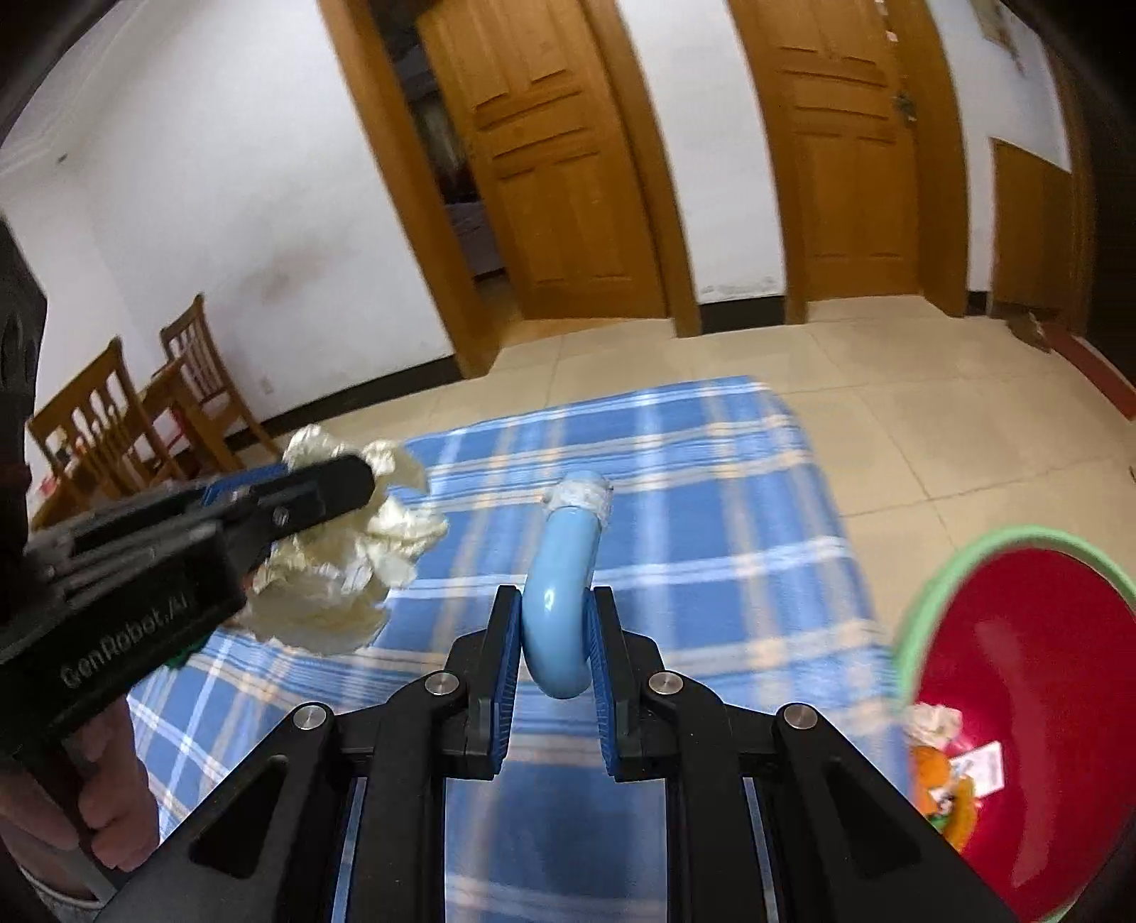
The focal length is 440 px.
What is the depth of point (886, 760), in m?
0.102
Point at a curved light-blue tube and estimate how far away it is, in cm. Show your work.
Pixel: (559, 605)
Edges: (525, 580), (589, 588)
Apparent size = √((589 - 525)² + (588 - 580)²) = 64 px
True size ≈ 1.7 cm
Depth = focal length × true size / apparent size = 440 × 1.7 / 64 = 11.7 cm
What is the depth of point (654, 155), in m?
1.119
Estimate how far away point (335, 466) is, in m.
0.122
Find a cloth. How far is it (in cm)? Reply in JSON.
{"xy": [710, 497], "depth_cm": 22.7}
